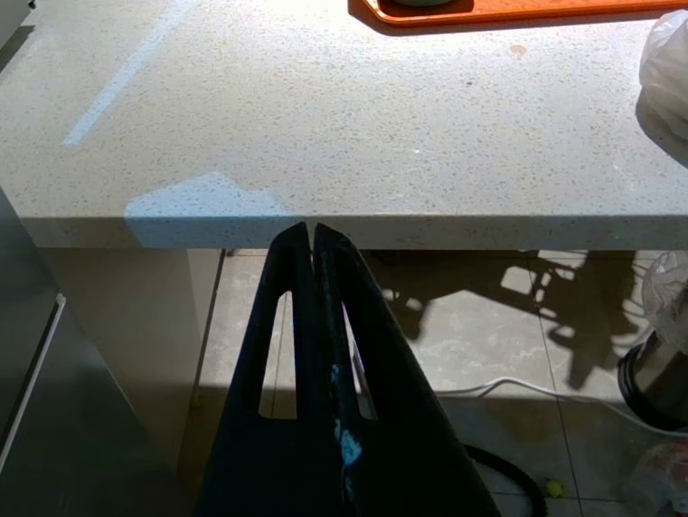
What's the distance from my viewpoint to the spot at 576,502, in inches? 43.6in.
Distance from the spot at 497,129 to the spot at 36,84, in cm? 52.8cm.
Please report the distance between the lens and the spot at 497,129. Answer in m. 0.538m.
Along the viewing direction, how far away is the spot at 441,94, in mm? 582mm.
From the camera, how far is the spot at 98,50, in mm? 711mm.
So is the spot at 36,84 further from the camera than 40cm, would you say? Yes.
